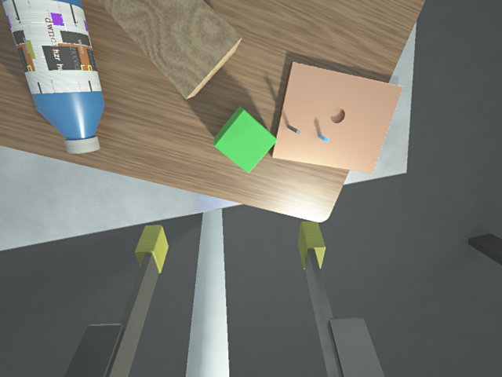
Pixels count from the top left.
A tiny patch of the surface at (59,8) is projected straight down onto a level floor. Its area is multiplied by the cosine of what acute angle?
~45°

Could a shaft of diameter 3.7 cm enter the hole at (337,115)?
No

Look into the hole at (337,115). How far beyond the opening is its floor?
~0.8 cm

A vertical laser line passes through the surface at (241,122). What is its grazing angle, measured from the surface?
~90°

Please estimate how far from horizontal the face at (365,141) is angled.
~0°

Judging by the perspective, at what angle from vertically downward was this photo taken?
~22°

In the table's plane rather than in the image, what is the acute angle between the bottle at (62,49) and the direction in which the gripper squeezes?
~89°

